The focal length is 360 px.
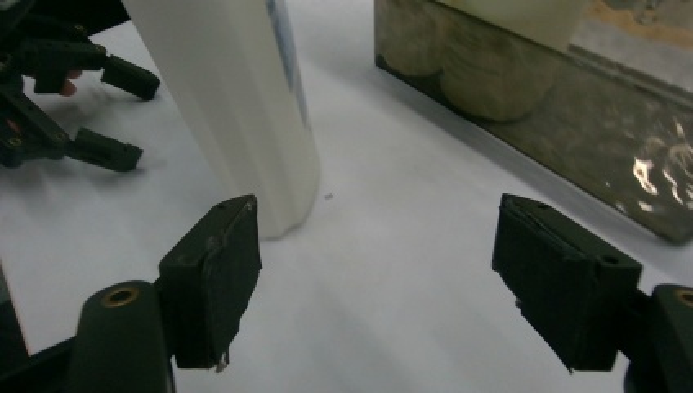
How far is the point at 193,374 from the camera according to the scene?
0.588ft

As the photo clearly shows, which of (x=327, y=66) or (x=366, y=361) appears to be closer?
(x=366, y=361)

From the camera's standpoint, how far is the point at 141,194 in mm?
250

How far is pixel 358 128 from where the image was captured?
10.82 inches

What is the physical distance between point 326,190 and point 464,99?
0.122 meters

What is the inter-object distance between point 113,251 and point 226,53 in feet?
0.525

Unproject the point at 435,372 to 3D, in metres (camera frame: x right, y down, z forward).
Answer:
(0.044, 0.086, 0.173)

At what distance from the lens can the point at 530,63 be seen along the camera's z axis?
0.668ft

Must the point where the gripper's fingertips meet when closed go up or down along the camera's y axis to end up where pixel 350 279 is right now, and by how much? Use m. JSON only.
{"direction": "down", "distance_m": 0.041}

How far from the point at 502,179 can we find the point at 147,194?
0.805 ft

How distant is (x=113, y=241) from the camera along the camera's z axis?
22.9 centimetres

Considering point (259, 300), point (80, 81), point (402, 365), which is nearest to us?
point (402, 365)

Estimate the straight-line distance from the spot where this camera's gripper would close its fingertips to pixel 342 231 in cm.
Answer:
11.1

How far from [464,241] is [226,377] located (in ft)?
0.493

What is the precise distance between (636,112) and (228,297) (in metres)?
0.207

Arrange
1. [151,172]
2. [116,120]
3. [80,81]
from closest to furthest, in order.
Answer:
[151,172]
[116,120]
[80,81]

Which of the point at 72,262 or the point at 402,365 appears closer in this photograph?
the point at 402,365

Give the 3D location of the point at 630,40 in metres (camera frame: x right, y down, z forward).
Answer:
(0.231, -0.127, 0.287)

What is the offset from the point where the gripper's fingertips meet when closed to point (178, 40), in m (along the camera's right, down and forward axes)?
(-0.072, -0.065, 0.020)

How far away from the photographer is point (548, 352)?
175 millimetres

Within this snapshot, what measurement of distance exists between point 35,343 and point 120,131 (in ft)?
0.543

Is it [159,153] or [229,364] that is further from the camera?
[159,153]

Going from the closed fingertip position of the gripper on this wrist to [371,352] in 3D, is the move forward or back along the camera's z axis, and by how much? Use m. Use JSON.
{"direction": "forward", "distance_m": 0.067}

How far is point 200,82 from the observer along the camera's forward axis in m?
0.146

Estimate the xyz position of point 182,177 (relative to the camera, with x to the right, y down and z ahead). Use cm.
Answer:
(-11.9, -1.3, 25.7)

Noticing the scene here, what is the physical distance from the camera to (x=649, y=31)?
10.82 inches

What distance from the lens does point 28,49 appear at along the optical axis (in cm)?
23.8
